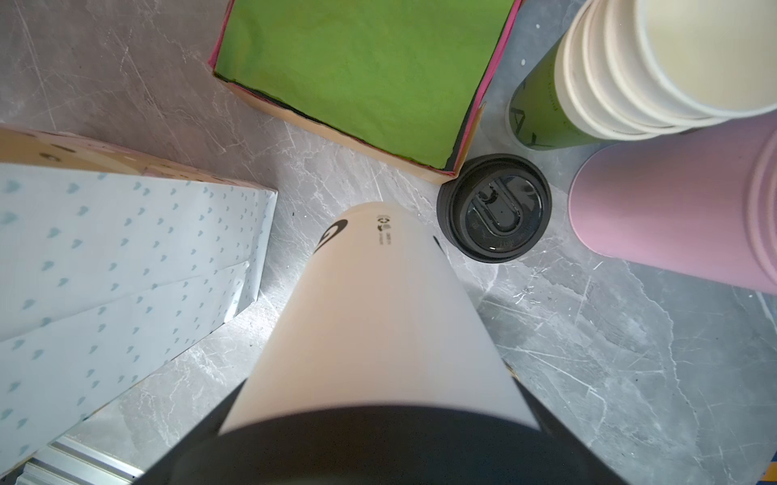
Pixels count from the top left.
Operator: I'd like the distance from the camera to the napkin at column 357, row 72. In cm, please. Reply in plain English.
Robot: Estimated at 22.5 centimetres.
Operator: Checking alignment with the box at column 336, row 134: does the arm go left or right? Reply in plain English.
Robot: I'm going with left.
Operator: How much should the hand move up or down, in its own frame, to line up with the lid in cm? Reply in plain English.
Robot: Estimate: 0.8 centimetres up.
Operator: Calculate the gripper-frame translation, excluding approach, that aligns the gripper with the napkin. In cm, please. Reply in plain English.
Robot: Roughly 2.0 centimetres to the left and 10.1 centimetres up.
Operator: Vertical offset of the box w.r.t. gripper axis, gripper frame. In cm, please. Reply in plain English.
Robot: The box is 5.8 centimetres up.
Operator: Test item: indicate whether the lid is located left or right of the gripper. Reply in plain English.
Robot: I'd say right.
